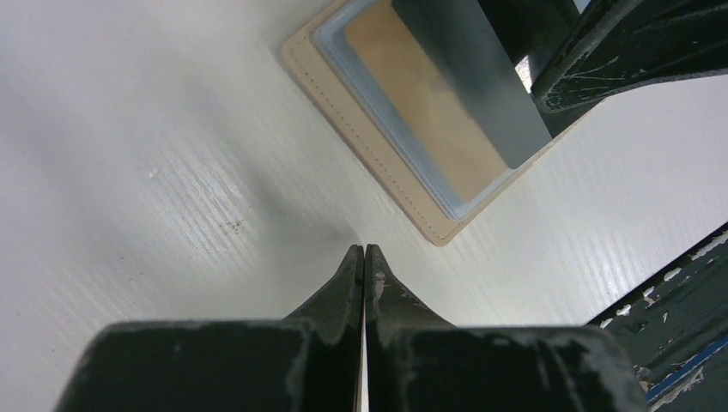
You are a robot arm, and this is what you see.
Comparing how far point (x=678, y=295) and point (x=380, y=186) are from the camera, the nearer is point (x=380, y=186).
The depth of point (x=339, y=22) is 13.4 cm.
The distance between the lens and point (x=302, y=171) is 14.7 cm.
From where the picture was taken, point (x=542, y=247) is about 17.9 cm away.
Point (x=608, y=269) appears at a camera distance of 19.1 cm.
